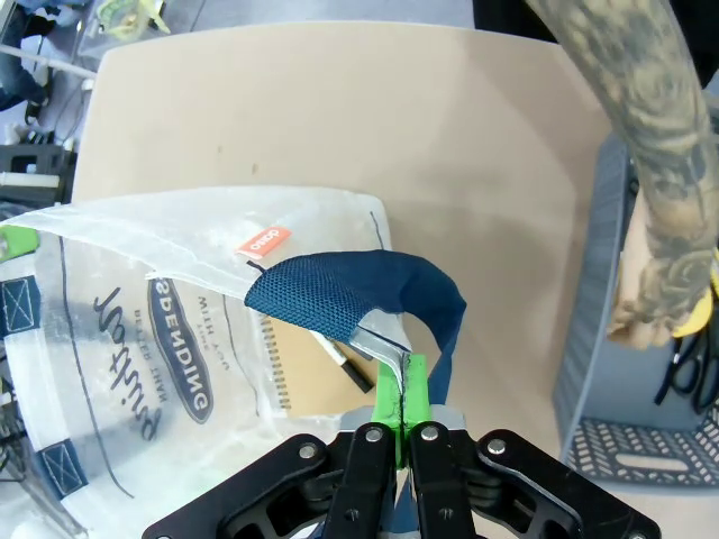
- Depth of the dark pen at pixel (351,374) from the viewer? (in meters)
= 0.309
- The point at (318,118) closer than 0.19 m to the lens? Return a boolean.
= false
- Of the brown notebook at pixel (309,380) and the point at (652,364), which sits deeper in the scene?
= brown notebook at pixel (309,380)
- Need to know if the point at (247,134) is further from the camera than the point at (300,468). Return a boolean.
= true
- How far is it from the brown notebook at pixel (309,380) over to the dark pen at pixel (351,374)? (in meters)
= 0.040
